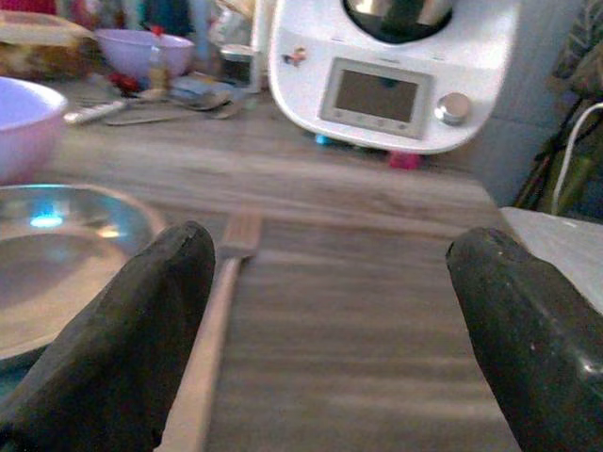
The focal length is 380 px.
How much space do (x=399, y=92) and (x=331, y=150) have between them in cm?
10.6

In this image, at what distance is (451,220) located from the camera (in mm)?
350

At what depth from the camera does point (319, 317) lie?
218 mm

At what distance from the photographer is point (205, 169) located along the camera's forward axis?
0.383m

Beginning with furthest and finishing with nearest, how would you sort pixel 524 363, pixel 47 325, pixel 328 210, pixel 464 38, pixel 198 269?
pixel 464 38
pixel 328 210
pixel 47 325
pixel 198 269
pixel 524 363

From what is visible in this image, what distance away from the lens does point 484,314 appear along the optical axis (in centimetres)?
8.0

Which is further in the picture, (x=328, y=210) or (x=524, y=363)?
(x=328, y=210)

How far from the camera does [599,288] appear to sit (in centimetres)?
28.8

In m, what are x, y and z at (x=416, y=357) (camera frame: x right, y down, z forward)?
(0.061, 0.072, 0.200)

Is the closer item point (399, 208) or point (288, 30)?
point (399, 208)

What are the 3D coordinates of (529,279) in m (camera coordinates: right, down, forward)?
(0.042, 0.011, 0.071)

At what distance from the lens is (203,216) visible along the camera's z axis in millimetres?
302

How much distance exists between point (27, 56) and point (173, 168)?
0.332 m

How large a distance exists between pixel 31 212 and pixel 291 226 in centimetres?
17.7

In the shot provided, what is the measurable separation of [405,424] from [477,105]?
402 mm

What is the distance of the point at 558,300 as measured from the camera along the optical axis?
6.5cm

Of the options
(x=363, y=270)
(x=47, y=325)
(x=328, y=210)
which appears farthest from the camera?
(x=328, y=210)

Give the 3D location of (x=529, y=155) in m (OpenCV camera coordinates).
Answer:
(0.463, -0.134, 0.770)

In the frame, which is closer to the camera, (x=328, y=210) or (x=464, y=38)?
(x=328, y=210)

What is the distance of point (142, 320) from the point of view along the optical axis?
0.209 ft

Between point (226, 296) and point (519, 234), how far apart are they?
279 millimetres

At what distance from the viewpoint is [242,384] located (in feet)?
0.572
